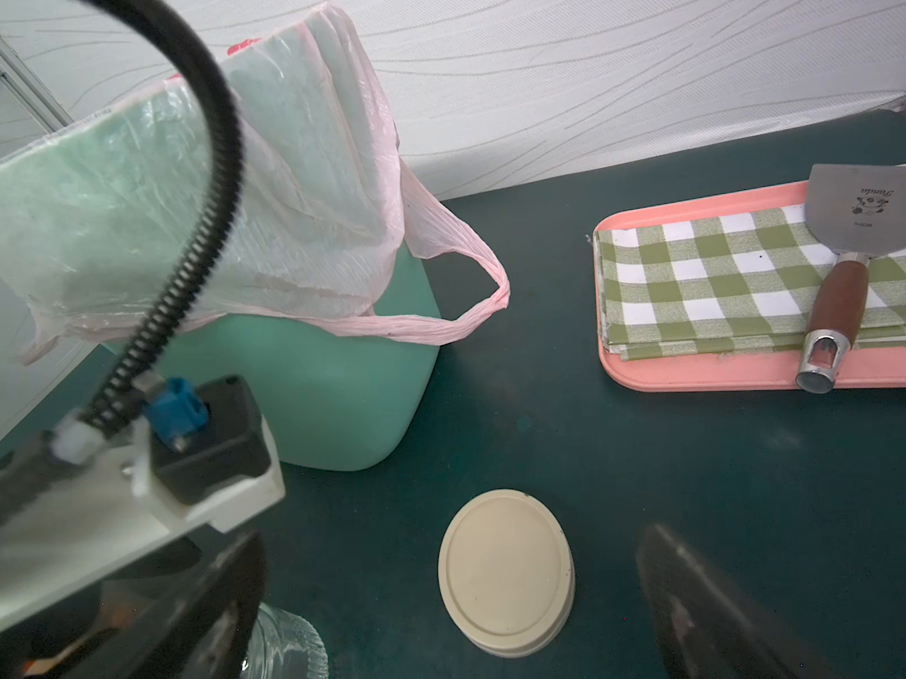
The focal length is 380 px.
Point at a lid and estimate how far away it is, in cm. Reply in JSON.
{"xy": [505, 555], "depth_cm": 23.0}
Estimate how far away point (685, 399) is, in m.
0.274
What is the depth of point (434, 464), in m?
0.303
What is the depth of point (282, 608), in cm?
26.5
